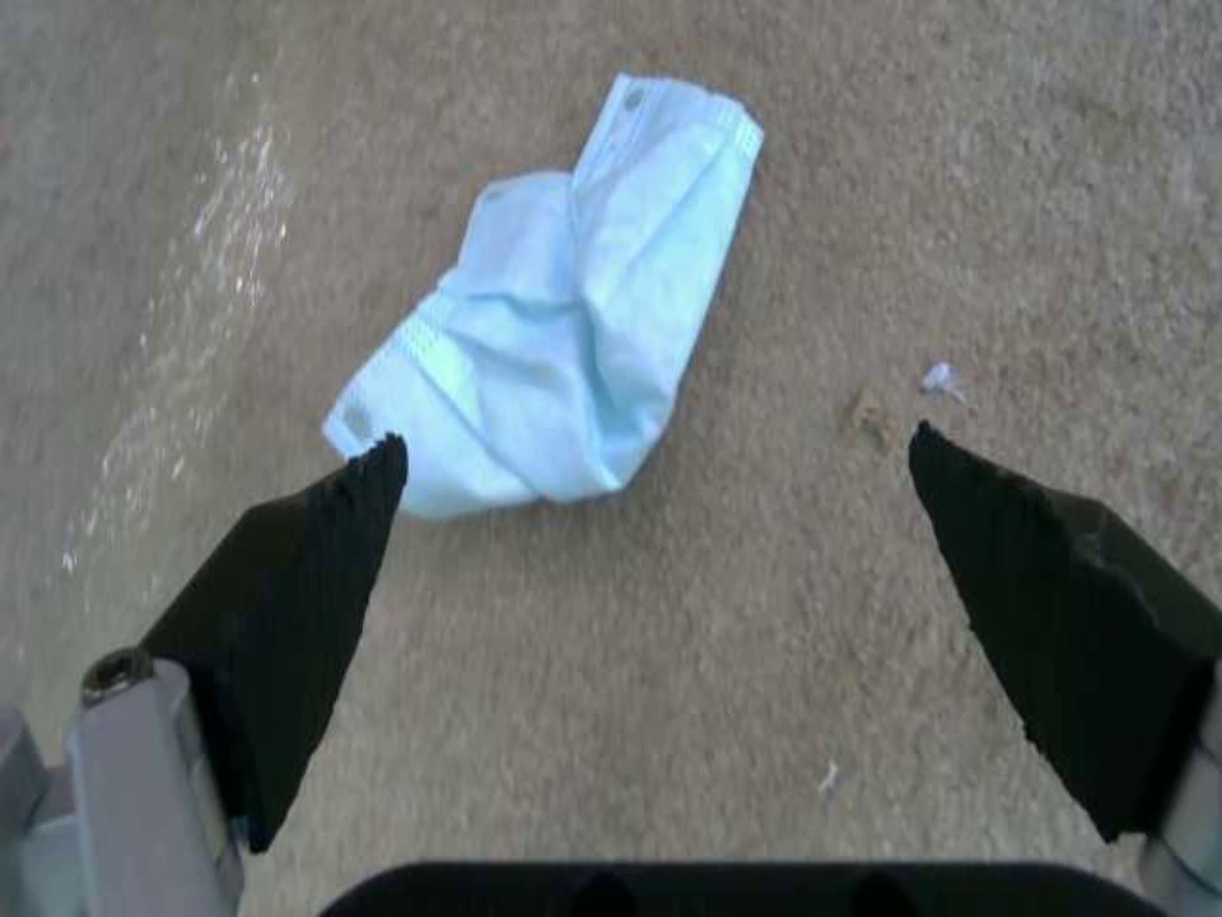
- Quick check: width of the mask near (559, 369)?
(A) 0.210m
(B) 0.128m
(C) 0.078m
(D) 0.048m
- (C) 0.078m
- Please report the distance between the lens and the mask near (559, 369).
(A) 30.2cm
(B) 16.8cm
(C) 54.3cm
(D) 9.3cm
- (B) 16.8cm
